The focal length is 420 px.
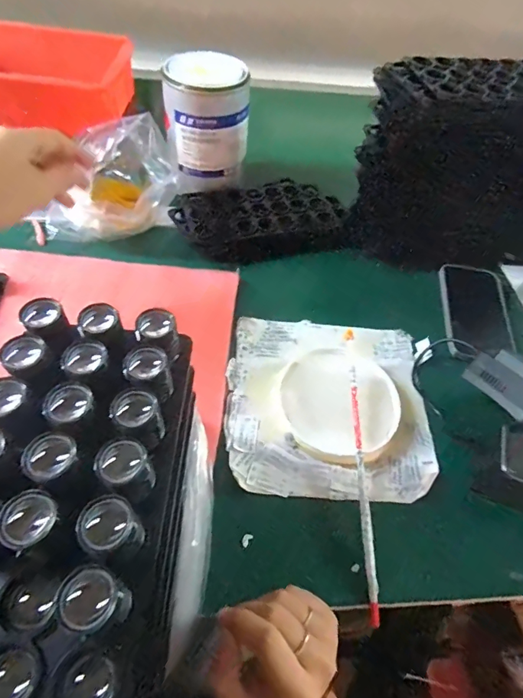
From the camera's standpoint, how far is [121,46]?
0.674 metres

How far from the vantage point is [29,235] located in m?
0.530

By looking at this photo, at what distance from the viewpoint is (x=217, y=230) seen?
1.718ft

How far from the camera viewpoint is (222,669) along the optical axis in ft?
0.844

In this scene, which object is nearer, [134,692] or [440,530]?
[134,692]

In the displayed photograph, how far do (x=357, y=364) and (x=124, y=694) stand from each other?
0.322 m

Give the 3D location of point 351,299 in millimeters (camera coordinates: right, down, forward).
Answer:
(117, -65, 541)

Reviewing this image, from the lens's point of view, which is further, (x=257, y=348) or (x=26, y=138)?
(x=257, y=348)

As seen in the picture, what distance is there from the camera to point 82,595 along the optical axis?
0.161 metres

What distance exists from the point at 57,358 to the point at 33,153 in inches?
7.59

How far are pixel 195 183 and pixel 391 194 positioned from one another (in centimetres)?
25.1

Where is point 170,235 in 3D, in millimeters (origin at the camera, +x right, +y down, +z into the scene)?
(-115, -144, 526)

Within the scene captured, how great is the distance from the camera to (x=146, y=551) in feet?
0.949

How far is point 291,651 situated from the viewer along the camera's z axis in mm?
259

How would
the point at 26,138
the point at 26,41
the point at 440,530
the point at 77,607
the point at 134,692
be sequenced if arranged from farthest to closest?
the point at 26,41
the point at 440,530
the point at 26,138
the point at 134,692
the point at 77,607

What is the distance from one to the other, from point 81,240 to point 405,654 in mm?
671

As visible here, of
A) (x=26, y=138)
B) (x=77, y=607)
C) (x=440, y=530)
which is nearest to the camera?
(x=77, y=607)

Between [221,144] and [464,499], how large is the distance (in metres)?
0.489

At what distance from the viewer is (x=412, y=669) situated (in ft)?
1.746

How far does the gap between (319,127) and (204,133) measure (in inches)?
16.60

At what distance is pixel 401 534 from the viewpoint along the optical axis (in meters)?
0.422

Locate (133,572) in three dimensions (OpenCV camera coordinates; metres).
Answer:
(-0.087, 0.152, 0.283)
